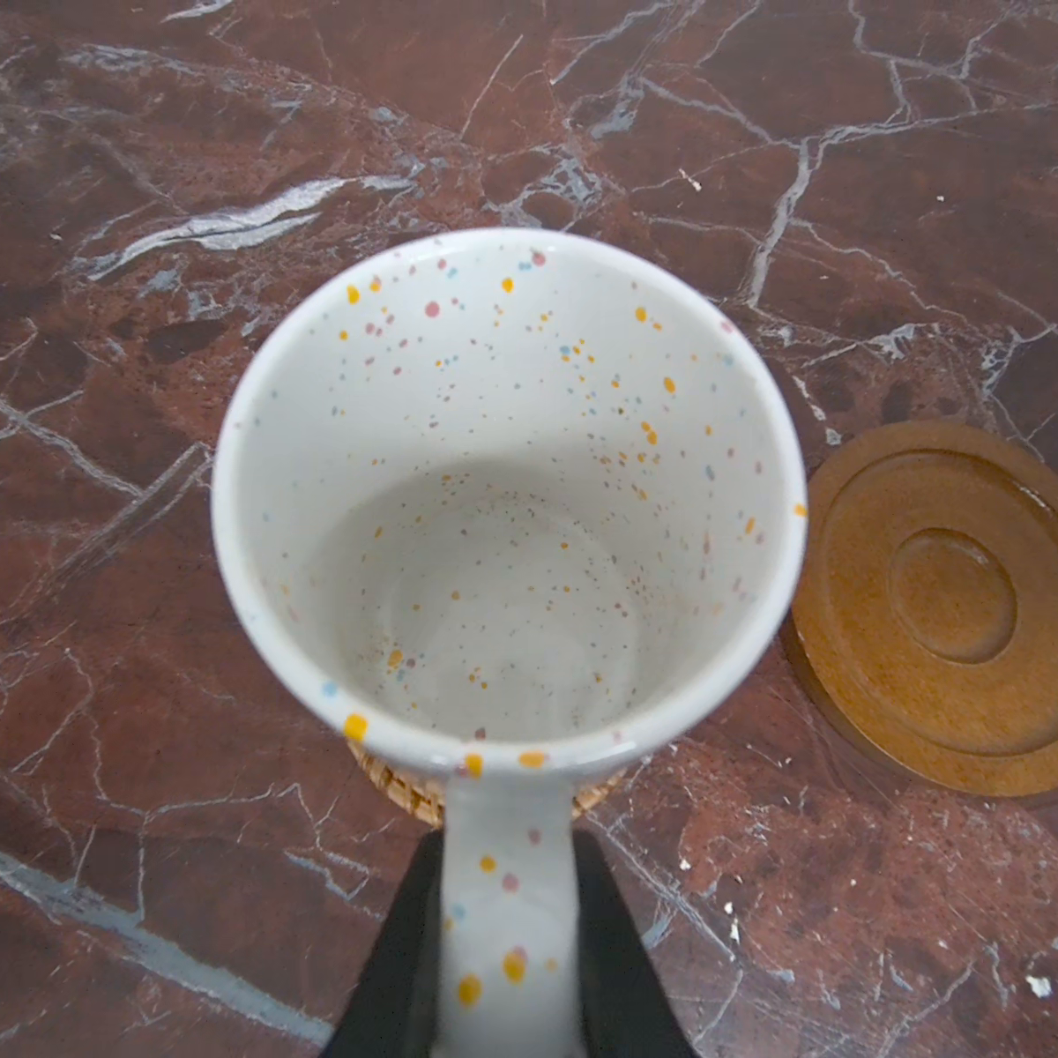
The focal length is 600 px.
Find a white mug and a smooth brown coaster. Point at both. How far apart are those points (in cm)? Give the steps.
White mug: pixel (436, 453), depth ≈ 13.8 cm
Smooth brown coaster: pixel (965, 619), depth ≈ 18.7 cm
Offset across the image ≈ 16.6 cm
Depth offset = 18.7 - 13.8 = 4.9 cm
Straight-line distance = √(offset across the image² + depth offset²) = √(16.6² + 4.9²) = 17.3 cm
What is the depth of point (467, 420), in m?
0.136
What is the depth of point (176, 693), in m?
0.181
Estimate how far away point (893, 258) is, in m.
0.231
